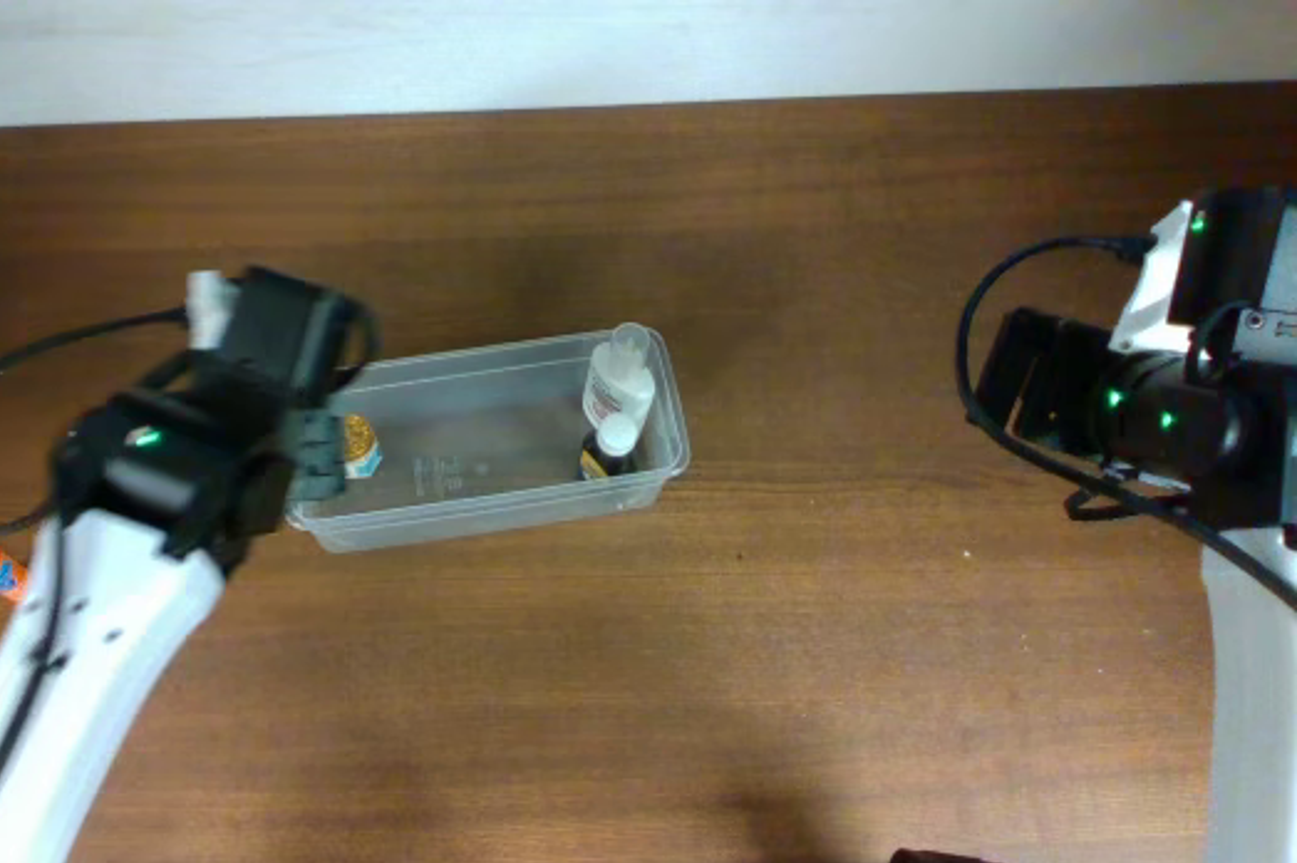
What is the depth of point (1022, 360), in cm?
60.3
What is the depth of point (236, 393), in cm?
52.5
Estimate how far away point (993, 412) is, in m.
0.615
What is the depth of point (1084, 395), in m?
0.579
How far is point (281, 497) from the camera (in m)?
0.510
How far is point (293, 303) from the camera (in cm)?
52.2
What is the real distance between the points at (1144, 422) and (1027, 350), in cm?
10.4
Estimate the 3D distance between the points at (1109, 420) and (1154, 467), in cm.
3.6
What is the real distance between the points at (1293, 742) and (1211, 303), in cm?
18.7
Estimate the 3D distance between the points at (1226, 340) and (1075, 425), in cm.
13.1
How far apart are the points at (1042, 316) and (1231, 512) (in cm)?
20.2
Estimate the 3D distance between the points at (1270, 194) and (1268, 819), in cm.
24.3
